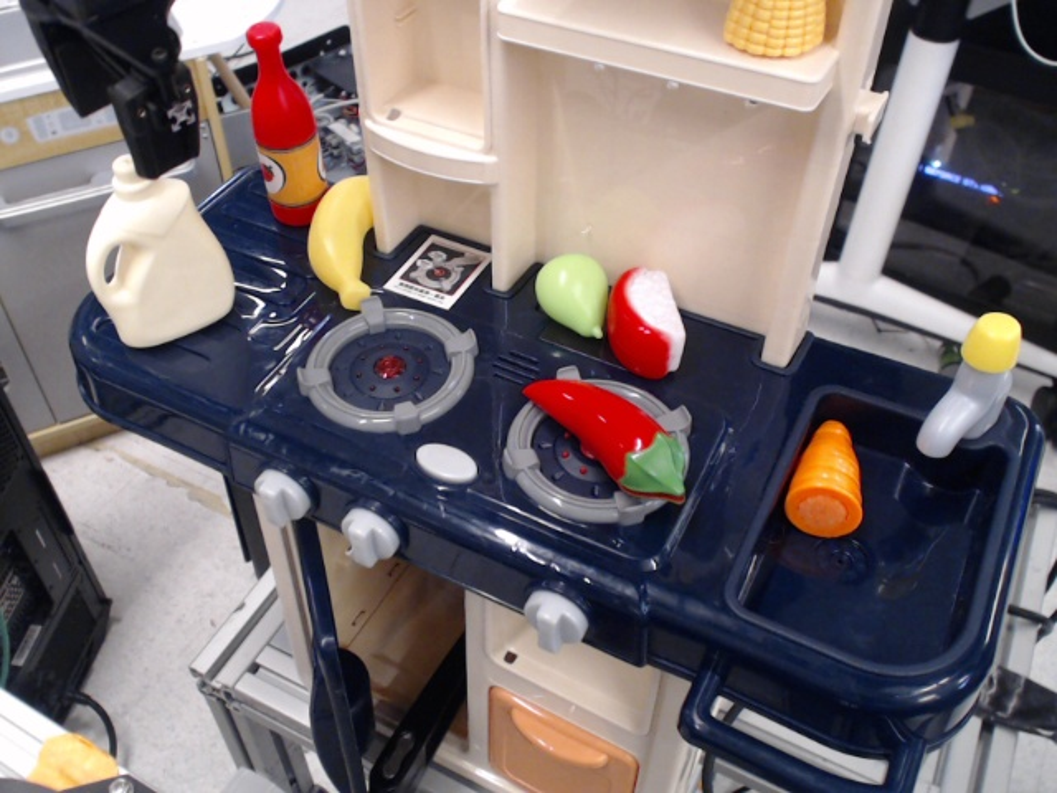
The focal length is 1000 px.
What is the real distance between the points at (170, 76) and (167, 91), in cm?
1.0
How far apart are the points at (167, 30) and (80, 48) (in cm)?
7.2
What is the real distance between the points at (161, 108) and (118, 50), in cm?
2.4
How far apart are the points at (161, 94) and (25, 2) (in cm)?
7.6
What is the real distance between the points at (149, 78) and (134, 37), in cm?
1.5
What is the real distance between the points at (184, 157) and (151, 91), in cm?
4.9
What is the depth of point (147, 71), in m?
0.366
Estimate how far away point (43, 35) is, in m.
0.405
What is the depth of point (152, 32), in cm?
37.5
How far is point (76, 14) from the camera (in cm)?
37.0
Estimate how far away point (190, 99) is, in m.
0.396
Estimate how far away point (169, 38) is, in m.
0.374
